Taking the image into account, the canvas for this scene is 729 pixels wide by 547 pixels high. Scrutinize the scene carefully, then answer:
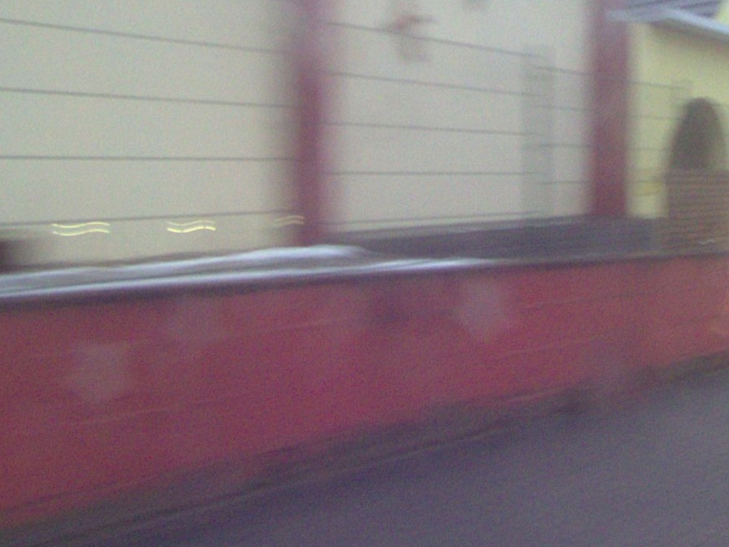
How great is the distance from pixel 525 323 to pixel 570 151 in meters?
3.96

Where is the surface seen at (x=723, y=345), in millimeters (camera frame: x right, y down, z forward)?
(3231, 620, 7568)

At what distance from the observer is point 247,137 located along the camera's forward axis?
6131mm

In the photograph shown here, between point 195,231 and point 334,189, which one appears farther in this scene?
point 334,189

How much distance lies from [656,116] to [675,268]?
2758 mm

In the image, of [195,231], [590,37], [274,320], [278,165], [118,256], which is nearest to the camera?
[274,320]

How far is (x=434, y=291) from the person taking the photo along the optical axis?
4.88 m

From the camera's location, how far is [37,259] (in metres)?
5.19

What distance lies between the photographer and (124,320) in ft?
11.6

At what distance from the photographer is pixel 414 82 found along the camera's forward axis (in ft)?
23.7

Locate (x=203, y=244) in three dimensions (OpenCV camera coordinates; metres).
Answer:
(-1.14, -0.20, 5.98)

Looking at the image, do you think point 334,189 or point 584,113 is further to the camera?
point 584,113

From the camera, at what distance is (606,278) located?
6.14 m

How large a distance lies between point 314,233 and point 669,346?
3037 mm

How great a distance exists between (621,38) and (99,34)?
572 cm

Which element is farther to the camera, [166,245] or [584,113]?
[584,113]

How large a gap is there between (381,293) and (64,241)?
6.96ft

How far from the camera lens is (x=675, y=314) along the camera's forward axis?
22.6ft

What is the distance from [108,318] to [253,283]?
73 centimetres

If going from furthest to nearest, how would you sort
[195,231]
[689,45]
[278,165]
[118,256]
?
[689,45] → [278,165] → [195,231] → [118,256]

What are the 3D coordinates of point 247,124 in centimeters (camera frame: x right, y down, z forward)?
(-86, -105, 613)

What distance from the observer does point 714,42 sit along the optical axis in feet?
32.8

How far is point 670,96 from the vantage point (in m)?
9.26
